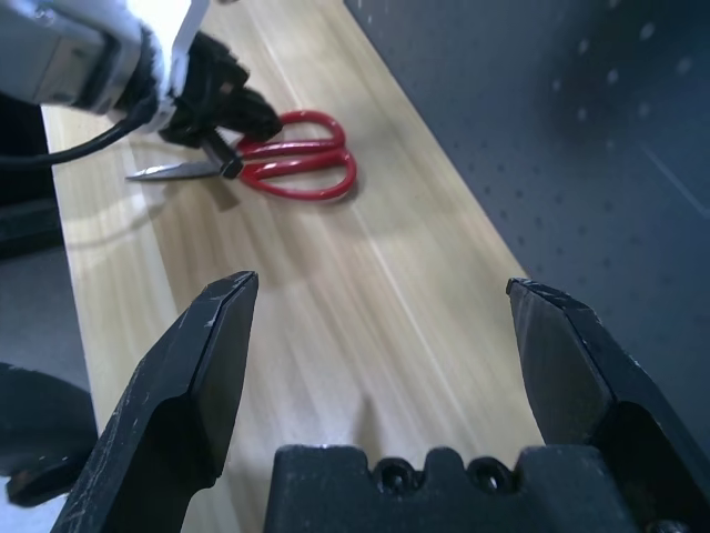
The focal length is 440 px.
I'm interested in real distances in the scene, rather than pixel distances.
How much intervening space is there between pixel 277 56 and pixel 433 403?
328 millimetres

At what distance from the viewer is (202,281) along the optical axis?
0.281 metres

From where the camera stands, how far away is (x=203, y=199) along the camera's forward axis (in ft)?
1.025

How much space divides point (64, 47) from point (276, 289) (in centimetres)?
16.8

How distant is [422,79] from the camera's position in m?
0.369

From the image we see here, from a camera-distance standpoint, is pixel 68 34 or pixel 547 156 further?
pixel 547 156

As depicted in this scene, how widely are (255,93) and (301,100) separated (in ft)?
0.264

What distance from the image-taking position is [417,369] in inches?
10.77

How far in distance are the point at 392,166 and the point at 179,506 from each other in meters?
0.307

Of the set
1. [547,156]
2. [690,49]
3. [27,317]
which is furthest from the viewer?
[27,317]

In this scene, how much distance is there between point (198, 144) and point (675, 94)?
26.6 centimetres

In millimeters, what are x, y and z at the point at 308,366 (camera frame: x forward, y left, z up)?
(264, 24, -62)

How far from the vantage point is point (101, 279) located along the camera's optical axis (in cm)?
27.1

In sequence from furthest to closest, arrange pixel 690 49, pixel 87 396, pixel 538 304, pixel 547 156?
1. pixel 87 396
2. pixel 547 156
3. pixel 690 49
4. pixel 538 304

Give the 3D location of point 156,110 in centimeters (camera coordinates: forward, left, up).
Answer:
(24.4, 10.7, 8.6)

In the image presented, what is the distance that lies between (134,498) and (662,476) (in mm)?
83

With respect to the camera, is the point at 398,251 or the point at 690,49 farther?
the point at 398,251

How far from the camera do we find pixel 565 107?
0.250 m

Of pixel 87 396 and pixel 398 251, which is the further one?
pixel 87 396

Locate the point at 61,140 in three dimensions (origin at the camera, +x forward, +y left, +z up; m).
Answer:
(0.315, 0.208, 0.089)

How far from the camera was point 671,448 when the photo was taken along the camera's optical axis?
6.8 centimetres

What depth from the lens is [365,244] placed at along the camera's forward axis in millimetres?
314

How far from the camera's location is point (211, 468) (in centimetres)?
9.0
